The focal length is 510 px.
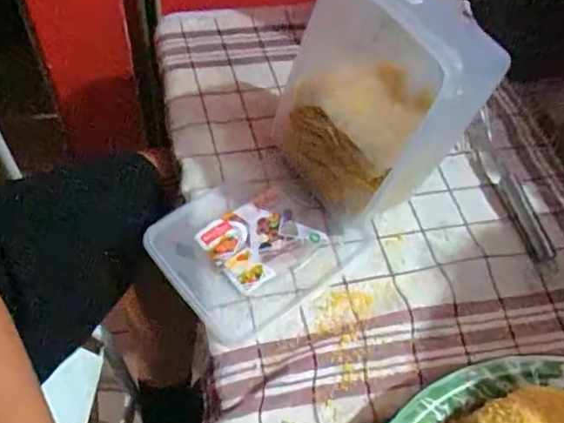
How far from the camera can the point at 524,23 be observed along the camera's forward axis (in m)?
0.805

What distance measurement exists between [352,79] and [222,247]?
22.4 cm

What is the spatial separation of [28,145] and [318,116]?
50.0 cm

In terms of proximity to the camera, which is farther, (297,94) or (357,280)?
(297,94)

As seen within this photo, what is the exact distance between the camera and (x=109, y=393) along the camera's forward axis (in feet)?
2.917

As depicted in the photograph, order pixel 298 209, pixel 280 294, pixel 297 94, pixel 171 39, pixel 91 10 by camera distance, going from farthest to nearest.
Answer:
pixel 91 10
pixel 171 39
pixel 297 94
pixel 298 209
pixel 280 294

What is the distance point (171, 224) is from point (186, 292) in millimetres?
81

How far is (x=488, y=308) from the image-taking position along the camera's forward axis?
51.3 centimetres

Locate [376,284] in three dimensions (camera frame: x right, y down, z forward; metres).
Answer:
(0.094, 0.074, 0.515)

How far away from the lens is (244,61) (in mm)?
697

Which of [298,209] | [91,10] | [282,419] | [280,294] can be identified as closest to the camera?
[282,419]

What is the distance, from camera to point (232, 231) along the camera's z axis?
0.521 metres

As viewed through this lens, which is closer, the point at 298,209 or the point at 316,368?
the point at 316,368

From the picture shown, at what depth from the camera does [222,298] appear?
1.578 feet

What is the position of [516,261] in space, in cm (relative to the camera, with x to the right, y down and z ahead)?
(24.3, 5.3, 54.4)

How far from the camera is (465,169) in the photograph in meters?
0.618

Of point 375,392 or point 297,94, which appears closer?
point 375,392

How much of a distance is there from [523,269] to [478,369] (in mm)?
155

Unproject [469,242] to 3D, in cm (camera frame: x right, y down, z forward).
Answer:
(19.8, 3.4, 55.5)

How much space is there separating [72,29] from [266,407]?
702mm

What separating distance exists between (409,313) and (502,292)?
110 mm

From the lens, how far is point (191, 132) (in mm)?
596

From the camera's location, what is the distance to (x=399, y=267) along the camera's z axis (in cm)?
53.3
